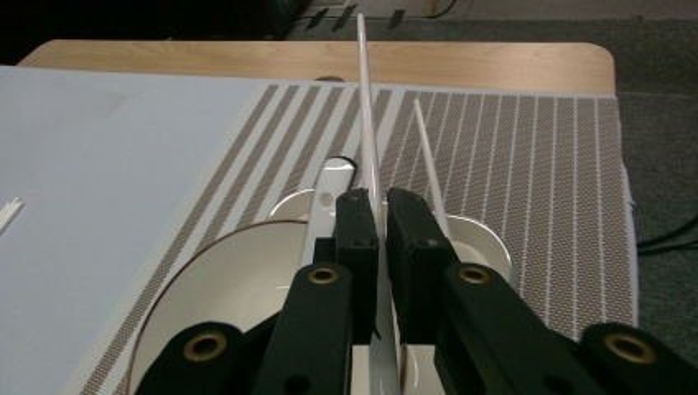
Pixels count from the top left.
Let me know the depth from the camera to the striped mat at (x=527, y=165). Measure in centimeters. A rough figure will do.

About 24 centimetres.

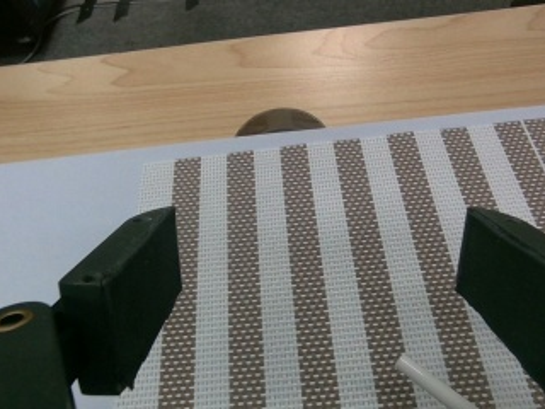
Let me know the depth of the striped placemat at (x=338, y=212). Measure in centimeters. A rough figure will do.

About 14 centimetres.

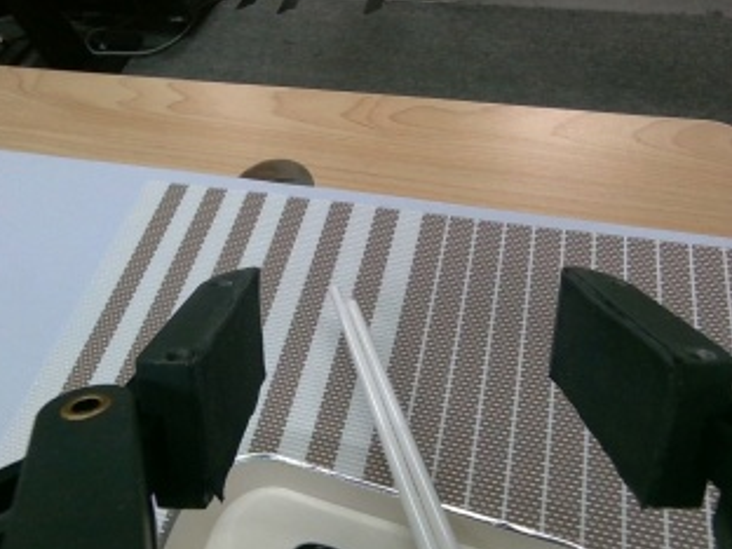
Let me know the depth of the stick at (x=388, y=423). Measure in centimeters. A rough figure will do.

About 18 centimetres.

